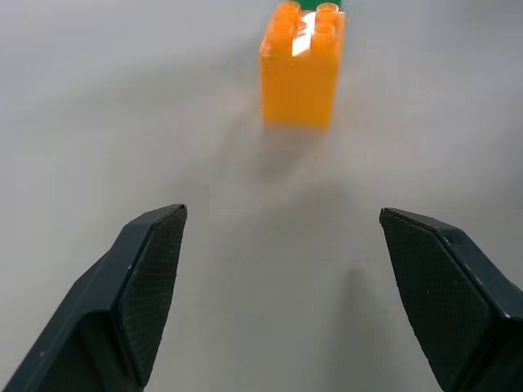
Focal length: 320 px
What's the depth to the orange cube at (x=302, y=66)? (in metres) It's roughly 0.144 metres from the lens.
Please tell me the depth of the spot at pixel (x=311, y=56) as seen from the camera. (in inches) It's 5.5 inches away.
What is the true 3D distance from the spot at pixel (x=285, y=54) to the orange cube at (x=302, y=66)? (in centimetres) Close to 1.0 centimetres.
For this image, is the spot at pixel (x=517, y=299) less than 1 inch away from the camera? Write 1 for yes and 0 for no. 0
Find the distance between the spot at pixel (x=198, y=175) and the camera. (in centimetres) Somewhere near 16.1 centimetres.
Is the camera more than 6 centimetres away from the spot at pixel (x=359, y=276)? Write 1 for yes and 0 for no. 1
